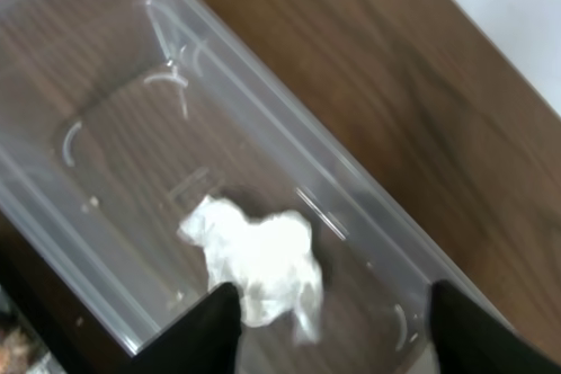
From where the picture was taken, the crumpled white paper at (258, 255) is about twenty-five centimetres away.
